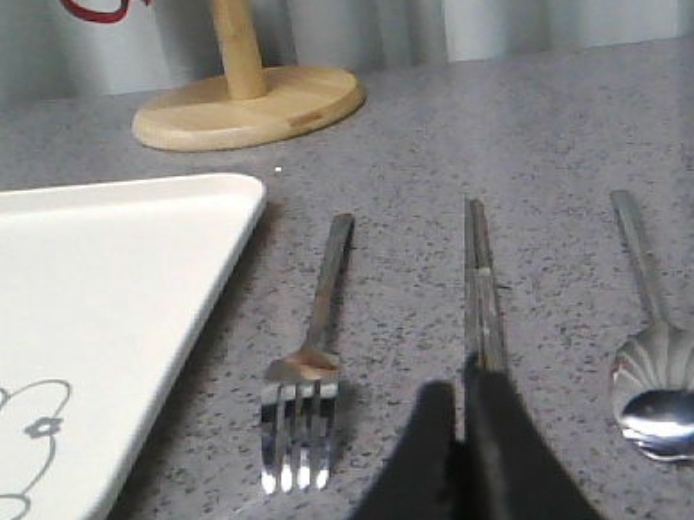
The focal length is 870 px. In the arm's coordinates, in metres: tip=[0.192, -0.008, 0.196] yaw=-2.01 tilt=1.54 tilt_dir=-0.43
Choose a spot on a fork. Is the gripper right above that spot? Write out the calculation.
Fork: at (299, 390)
Spot straight below the gripper: below the picture
Error right in the picture ≈ -0.058 m
Error up in the picture ≈ 0.125 m
Picture right, in the arm's axes = (cos(yaw), sin(yaw)) = (cos(-2.01), sin(-2.01)) = (-0.425, -0.905)
Picture up, in the arm's axes = (-sin(yaw), cos(yaw)) = (0.905, -0.425)
Move = error right * picture right + error up * picture up = -0.058 * (-0.425, -0.905) + 0.125 * (0.905, -0.425) = (0.138, -0.001) m
Goal = tip + move = (0.192, -0.008) + (0.138, -0.001) = (0.330, -0.009) m
Distance to move = sqrt(0.138^2 + (-0.001)^2) = 0.138 m
Lined up (within 0.02 m)? 0.138 >= 0.02, so no
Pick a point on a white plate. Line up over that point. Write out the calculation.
White plate: at (47, 310)
Spot straight below the gripper: below the picture
Error right in the picture ≈ -0.177 m
Error up in the picture ≈ 0.215 m
Picture right, in the arm's axes = (cos(yaw), sin(yaw)) = (cos(-2.01), sin(-2.01)) = (-0.425, -0.905)
Picture up, in the arm's axes = (-sin(yaw), cos(yaw)) = (0.905, -0.425)
Move = error right * picture right + error up * picture up = -0.177 * (-0.425, -0.905) + 0.215 * (0.905, -0.425) = (0.270, 0.069) m
Goal = tip + move = (0.192, -0.008) + (0.270, 0.069) = (0.462, 0.061) m
Distance to move = sqrt(0.270^2 + 0.069^2) = 0.279 m
Lined up already (within 0.02 m)? 0.279 >= 0.02, so no
